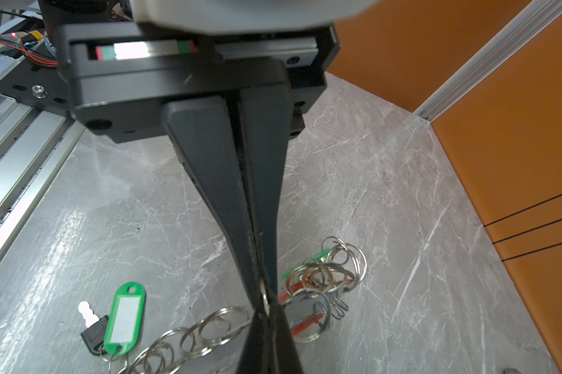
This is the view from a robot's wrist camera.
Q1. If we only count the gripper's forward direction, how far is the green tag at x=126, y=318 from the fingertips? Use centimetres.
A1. 6.2

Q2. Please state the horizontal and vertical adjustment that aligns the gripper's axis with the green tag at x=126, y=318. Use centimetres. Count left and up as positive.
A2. [10.9, -9.0]

